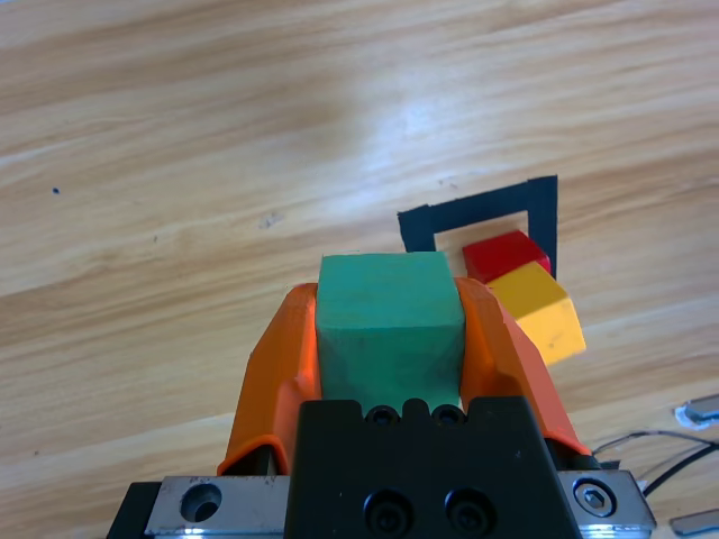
In camera coordinates, the spot at (415, 222) has a depth of 11 inches.
The distance from the camera to the spot at (440, 211) is 11 inches.
Seen from the camera, the spot at (646, 418) lies at a depth of 16 inches.
The spot at (684, 514) sits deeper in the scene than the spot at (325, 405), by 16 inches.
